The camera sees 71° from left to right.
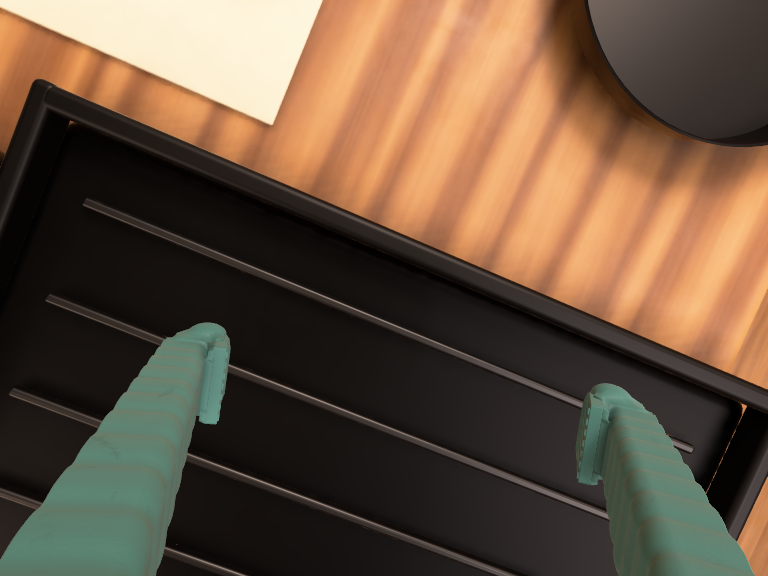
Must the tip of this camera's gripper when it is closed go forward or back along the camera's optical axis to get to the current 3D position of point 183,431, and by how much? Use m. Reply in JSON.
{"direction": "back", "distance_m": 0.129}

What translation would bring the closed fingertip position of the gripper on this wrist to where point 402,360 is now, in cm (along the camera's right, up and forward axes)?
(0.5, 0.1, 13.2)

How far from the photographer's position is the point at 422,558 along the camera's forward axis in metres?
0.44

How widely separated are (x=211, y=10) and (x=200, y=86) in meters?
0.06

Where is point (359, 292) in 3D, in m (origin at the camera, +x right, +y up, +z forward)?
(-0.019, -0.004, 0.423)

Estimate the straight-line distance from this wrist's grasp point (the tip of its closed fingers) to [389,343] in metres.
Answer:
0.13

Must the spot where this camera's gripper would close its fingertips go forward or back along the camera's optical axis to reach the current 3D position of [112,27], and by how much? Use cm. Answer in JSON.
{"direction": "forward", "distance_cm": 12.1}

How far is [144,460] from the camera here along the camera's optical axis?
0.13 m

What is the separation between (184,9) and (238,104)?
8.2 cm

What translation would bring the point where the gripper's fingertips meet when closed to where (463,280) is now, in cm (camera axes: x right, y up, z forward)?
(4.9, 6.5, 9.7)

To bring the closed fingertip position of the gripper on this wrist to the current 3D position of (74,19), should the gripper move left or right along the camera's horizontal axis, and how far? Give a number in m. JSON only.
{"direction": "left", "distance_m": 0.250}

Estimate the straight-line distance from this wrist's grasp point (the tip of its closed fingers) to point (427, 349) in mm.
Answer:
135

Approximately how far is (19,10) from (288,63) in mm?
208

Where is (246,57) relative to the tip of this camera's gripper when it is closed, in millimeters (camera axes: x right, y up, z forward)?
(-119, 242, 129)

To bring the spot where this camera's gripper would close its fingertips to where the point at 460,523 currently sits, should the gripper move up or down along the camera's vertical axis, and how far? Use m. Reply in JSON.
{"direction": "down", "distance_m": 0.136}

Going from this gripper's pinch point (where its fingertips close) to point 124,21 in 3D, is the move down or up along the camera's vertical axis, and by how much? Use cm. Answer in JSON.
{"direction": "up", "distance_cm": 26.7}

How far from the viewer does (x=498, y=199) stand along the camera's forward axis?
1.482 ft

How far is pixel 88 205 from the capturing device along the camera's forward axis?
39.5cm

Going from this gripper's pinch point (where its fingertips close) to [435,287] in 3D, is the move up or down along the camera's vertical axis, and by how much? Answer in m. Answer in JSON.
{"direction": "up", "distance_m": 0.059}

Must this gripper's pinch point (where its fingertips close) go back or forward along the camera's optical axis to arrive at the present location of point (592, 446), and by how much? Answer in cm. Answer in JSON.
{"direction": "back", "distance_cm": 4.5}
